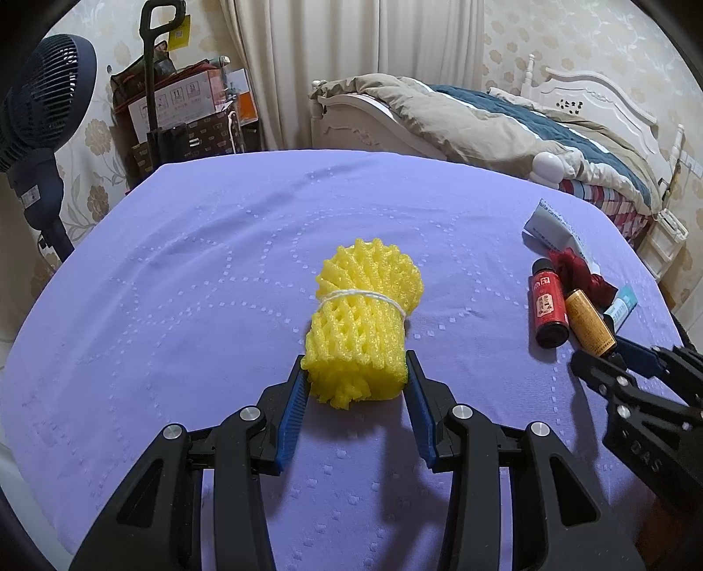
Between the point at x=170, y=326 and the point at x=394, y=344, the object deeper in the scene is the point at x=170, y=326.
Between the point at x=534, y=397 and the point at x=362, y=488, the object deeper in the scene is the point at x=534, y=397.
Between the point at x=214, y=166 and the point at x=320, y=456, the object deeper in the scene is the point at x=214, y=166.
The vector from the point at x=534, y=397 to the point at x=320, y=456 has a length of 4.6 inches.
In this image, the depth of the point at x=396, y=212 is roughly 9.1 inches.
